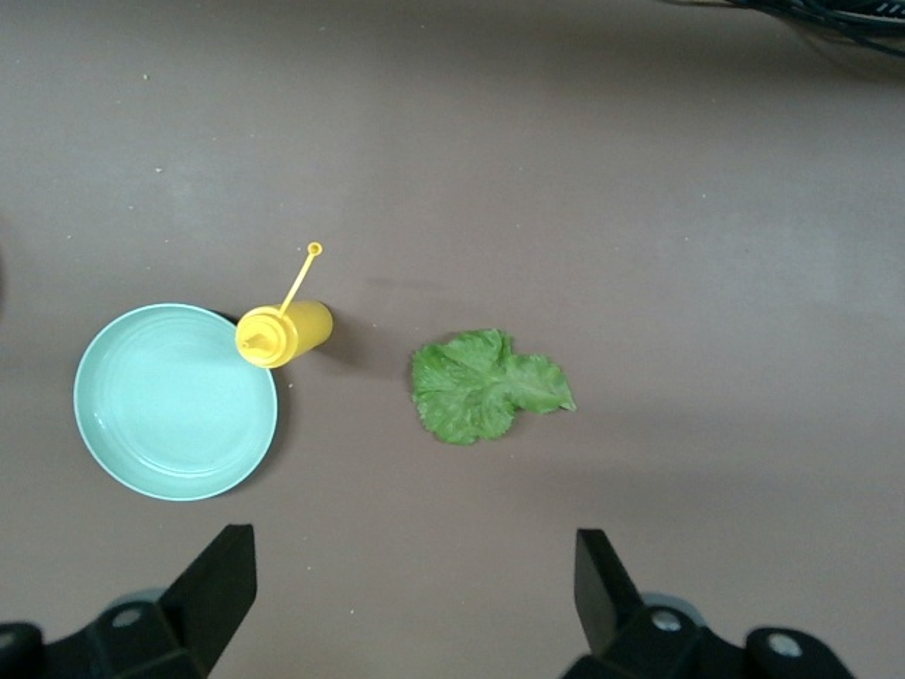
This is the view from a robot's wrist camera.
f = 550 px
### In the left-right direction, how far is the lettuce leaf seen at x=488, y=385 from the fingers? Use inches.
1.9 inches to the right

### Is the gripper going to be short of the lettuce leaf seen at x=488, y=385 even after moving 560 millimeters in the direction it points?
no

